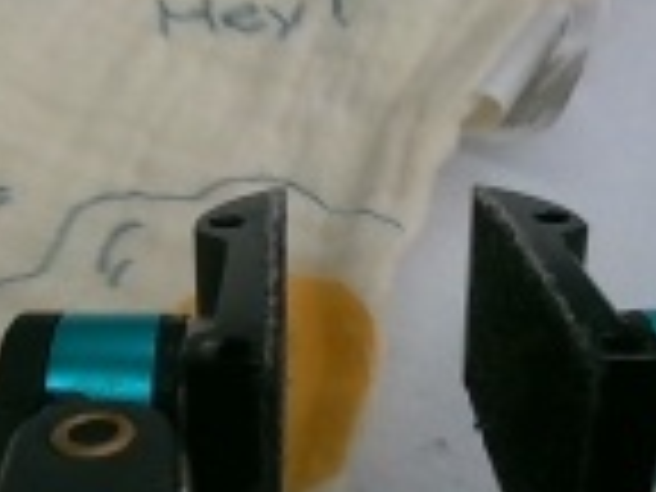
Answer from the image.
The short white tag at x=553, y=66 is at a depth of 17 centimeters.
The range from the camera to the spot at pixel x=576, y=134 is 17 centimeters.
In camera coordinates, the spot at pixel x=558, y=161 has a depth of 16 centimeters.
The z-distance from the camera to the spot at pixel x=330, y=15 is 18 centimeters.
